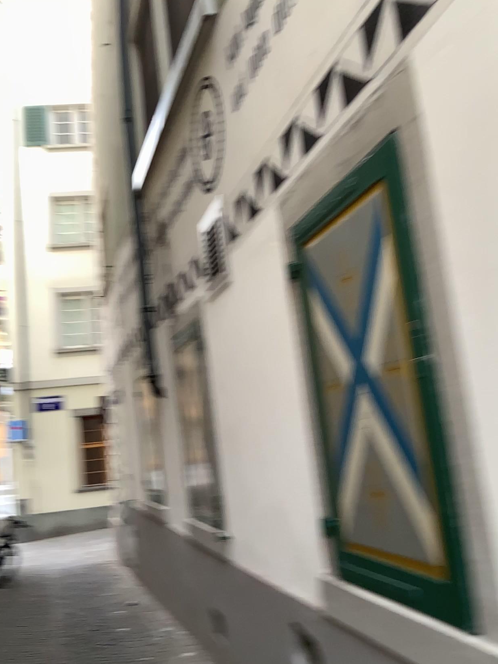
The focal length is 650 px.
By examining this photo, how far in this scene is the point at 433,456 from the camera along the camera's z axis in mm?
1995

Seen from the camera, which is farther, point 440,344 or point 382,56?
point 382,56

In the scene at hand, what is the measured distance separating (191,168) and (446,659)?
361 centimetres

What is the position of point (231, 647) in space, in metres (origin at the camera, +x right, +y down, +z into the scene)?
(-0.12, 2.16, 4.41)

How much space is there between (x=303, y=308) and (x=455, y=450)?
3.80 ft

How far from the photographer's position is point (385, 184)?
2121mm

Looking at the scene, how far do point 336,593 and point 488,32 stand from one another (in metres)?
2.13

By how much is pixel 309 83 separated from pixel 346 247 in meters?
0.73

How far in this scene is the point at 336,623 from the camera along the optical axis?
2697 millimetres

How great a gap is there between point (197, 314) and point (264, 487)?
1.64 metres

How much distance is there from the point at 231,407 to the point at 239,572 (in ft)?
3.47

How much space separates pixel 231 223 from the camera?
12.6 feet

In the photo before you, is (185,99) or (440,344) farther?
(185,99)

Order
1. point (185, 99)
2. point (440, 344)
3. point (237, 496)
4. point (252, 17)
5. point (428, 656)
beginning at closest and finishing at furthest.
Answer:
1. point (440, 344)
2. point (428, 656)
3. point (252, 17)
4. point (237, 496)
5. point (185, 99)

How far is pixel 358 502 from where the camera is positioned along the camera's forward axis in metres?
2.47

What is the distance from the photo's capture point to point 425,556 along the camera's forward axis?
80.1 inches

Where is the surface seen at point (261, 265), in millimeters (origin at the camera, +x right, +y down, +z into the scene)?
(63, -341, 3336)

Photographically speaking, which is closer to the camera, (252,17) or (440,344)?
(440,344)

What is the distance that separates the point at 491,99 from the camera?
159 centimetres

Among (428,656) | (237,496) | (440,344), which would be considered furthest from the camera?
(237,496)

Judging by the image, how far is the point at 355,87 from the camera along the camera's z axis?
2293 millimetres

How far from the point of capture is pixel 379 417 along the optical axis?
7.46ft

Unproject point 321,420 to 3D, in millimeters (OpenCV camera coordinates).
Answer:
(320, 387, 2832)
